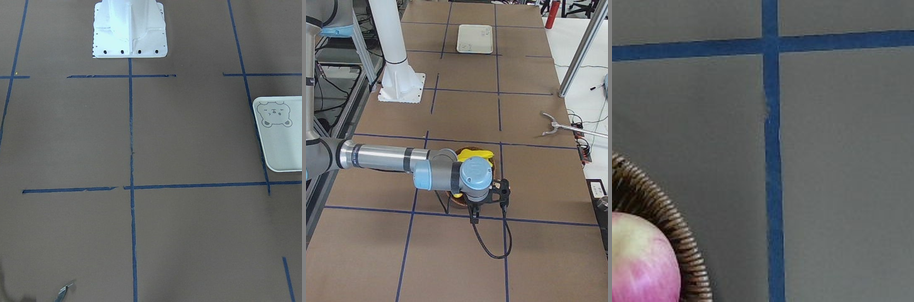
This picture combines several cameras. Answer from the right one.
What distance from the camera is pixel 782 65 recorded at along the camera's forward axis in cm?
34.9

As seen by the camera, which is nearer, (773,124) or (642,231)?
(642,231)

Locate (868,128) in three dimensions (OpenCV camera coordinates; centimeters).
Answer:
(6.5, -1.4, 34.5)

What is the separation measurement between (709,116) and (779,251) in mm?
96

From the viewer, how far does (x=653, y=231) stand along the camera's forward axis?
307 millimetres

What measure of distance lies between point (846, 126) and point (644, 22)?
0.15 meters

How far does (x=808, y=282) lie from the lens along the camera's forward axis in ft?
1.15

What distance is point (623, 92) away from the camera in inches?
14.17

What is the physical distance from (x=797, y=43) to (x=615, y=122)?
0.419 feet

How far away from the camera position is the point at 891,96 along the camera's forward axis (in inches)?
13.49

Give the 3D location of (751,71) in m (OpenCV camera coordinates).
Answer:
(-0.007, -0.050, 0.351)

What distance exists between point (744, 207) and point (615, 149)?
0.300 ft

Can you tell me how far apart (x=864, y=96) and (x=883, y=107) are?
1.3cm

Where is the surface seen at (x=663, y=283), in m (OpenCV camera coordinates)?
(-0.051, 0.068, 0.291)

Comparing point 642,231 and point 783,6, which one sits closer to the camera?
point 642,231

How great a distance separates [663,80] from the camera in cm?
35.7

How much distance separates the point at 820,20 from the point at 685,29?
0.09 metres

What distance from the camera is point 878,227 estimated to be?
0.35 metres

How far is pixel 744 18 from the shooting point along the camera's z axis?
351mm

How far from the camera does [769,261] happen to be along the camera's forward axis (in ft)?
1.16

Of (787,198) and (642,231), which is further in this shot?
(787,198)
